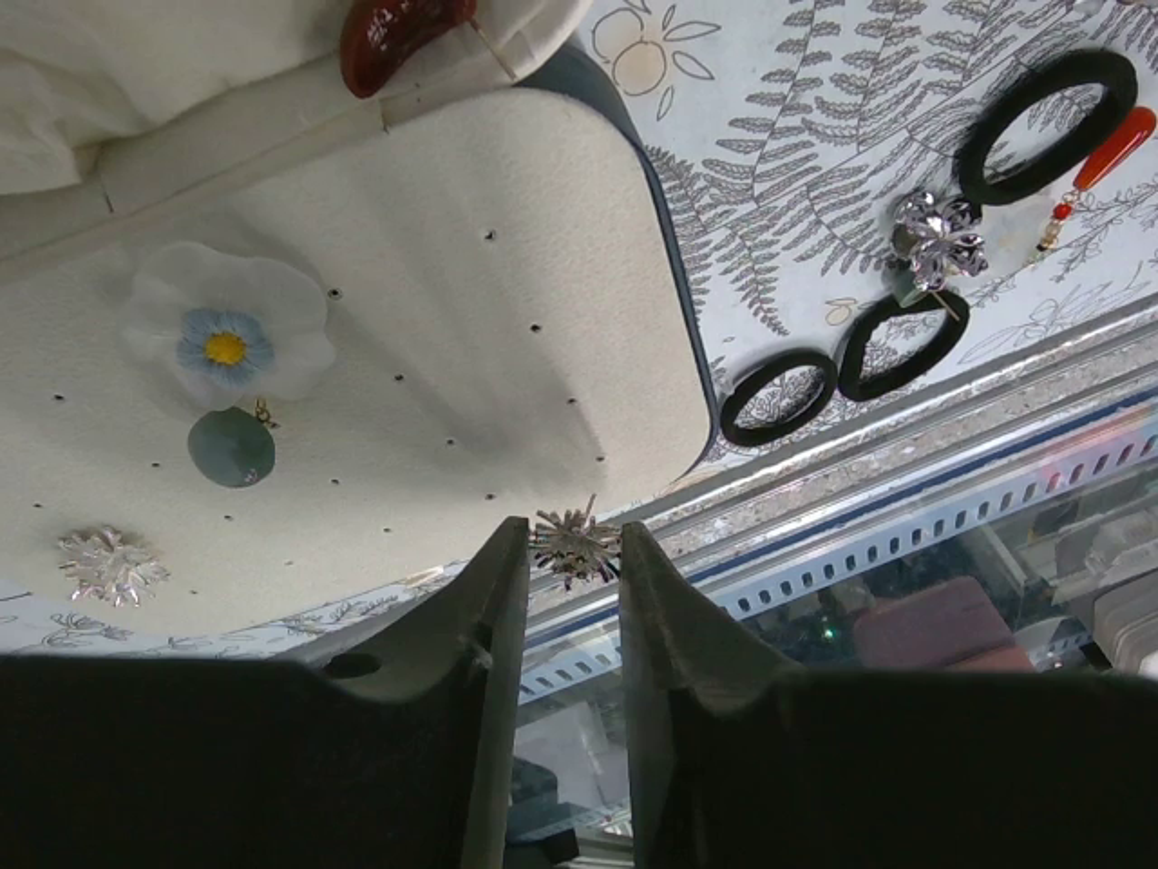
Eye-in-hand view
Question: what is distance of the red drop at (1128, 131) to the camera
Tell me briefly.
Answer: Relative to the camera, the red drop at (1128, 131) sits at a depth of 16.7 cm.

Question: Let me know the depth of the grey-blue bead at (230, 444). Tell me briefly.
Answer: In camera coordinates, the grey-blue bead at (230, 444) has a depth of 12.8 cm.

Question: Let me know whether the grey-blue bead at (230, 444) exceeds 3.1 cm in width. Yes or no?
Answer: no

